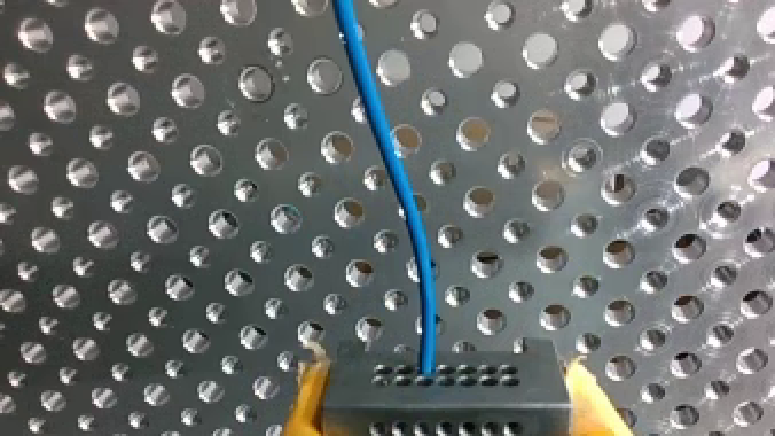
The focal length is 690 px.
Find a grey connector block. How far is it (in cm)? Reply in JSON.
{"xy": [480, 411], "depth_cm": 11.4}
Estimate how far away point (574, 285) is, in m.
0.215
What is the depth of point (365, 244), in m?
0.214
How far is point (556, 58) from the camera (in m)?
0.187
